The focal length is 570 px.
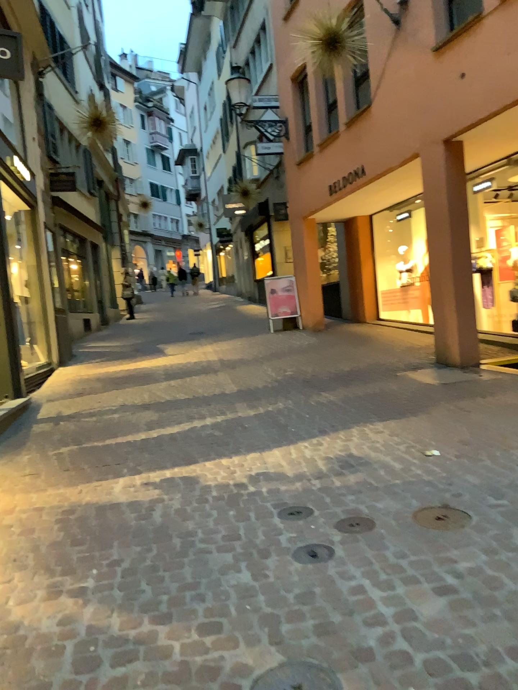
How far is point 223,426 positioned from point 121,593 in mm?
2529

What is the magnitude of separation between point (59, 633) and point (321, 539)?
1202 millimetres

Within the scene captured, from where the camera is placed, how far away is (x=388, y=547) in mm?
2572

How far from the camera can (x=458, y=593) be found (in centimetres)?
217

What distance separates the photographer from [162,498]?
3.35 m

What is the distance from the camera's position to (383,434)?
14.0 feet

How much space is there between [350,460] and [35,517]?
1.95 metres

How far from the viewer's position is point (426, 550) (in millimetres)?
2520

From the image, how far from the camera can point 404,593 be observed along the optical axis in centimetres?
221

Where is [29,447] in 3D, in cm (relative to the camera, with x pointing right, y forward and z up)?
(-187, 468, -90)

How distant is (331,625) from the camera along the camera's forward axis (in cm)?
206

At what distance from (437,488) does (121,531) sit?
173cm

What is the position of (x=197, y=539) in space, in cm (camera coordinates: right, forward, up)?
(-30, 279, -99)

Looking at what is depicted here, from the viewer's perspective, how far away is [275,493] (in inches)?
131

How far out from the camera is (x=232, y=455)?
408 centimetres

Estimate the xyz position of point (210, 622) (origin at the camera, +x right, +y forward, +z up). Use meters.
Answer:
(-0.17, 2.10, -1.05)
